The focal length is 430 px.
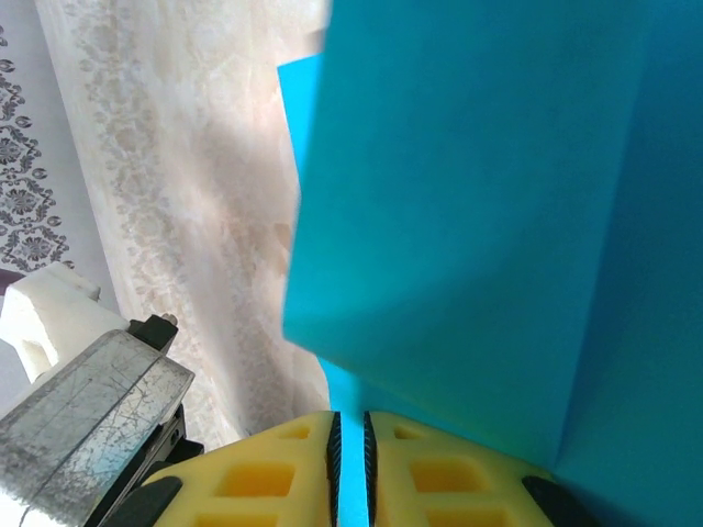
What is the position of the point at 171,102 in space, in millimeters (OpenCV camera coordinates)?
(-69, -64, 166)

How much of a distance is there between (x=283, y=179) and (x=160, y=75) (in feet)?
0.322

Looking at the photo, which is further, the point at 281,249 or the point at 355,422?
the point at 281,249

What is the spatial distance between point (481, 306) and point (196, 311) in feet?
0.606

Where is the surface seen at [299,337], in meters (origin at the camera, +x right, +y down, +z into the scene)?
(-0.013, 0.017, 0.109)

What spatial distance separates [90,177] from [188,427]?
277 mm

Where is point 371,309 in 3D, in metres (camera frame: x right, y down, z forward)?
(0.004, 0.008, 0.085)

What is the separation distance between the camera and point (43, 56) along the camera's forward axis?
0.490 meters

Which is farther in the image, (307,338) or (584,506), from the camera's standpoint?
(307,338)

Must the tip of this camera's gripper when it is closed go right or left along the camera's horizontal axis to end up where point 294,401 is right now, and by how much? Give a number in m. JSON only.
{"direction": "left", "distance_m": 0.019}

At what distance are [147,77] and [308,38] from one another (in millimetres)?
132

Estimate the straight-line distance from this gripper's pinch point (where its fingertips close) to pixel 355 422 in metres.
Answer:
0.006

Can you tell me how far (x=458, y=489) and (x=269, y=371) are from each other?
0.097 metres

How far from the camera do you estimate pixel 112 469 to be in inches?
3.16

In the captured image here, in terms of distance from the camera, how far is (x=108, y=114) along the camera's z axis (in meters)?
0.277

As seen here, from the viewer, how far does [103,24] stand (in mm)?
224

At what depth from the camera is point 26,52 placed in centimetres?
48.1

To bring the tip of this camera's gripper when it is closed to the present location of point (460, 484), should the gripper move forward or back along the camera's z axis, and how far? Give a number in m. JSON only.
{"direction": "back", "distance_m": 0.023}

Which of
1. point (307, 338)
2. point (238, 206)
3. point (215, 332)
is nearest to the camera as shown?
point (307, 338)

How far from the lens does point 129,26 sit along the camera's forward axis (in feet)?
0.614

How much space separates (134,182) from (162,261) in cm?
5.4

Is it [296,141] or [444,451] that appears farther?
[296,141]

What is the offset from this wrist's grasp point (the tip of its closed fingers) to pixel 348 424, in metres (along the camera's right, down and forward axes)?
(-0.001, 0.002, 0.009)

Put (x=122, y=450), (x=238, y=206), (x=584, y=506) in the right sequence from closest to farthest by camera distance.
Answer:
(x=584, y=506)
(x=122, y=450)
(x=238, y=206)

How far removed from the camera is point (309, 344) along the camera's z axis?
0.106 meters

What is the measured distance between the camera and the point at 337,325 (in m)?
0.094

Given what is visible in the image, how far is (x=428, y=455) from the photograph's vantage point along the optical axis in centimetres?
7.0
